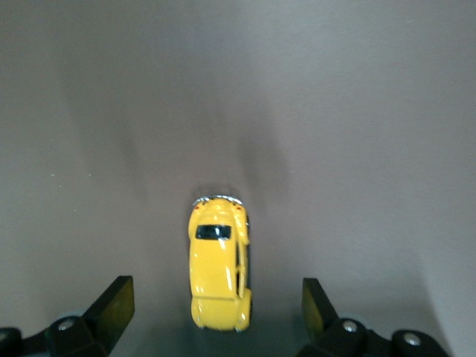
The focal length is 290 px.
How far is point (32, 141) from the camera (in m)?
0.25
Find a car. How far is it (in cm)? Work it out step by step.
Location: (218, 271)
Edges: (216, 195), (222, 330)
Apparent span = sqrt((222 - 216)^2 + (330 - 195)^2) = 135 px
Physical span: about 9.5 cm
Depth = focal length * physical span / apparent span = 290 * 9.5 / 135 = 20.4 cm
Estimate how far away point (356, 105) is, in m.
0.21
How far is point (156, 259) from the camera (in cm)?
24.3
